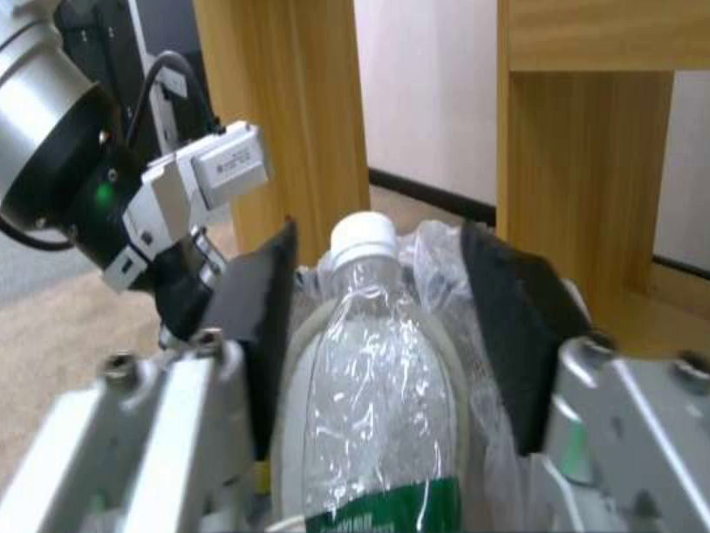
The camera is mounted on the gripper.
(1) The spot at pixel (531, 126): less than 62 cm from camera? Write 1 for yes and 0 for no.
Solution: 1
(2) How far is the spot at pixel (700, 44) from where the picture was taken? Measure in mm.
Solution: ~243 mm
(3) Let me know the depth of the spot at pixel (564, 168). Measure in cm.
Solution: ~41.7 cm
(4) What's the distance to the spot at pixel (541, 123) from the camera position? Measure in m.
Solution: ~0.385 m
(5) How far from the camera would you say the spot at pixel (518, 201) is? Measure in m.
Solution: ~0.394 m
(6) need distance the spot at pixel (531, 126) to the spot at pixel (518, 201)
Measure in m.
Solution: ~0.052 m
